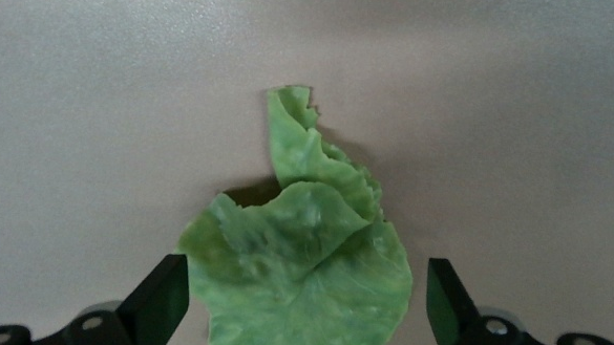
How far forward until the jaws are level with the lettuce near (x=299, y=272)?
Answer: 0.5 inches.
